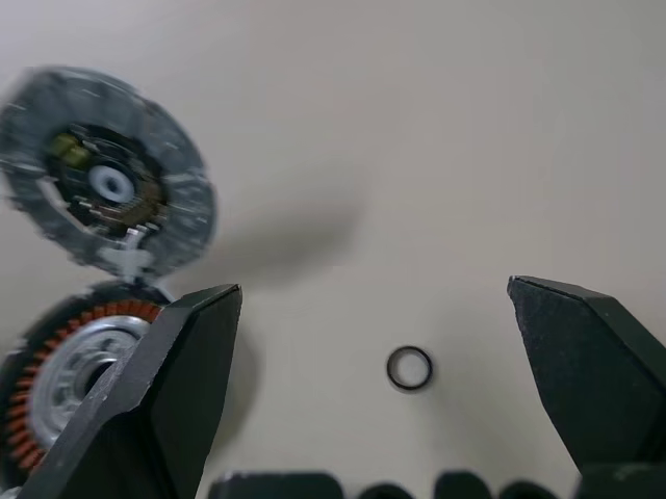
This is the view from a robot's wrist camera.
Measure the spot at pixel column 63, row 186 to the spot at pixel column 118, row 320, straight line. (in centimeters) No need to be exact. They're about 6 cm apart.
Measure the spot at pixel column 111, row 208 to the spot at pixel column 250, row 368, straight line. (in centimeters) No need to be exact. They're about 9 cm apart.
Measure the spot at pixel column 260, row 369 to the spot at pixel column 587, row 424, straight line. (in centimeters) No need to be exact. They're about 14 cm apart.
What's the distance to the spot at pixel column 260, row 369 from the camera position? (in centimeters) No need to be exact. Approximately 19 cm.
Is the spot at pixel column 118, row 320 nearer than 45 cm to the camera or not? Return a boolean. true
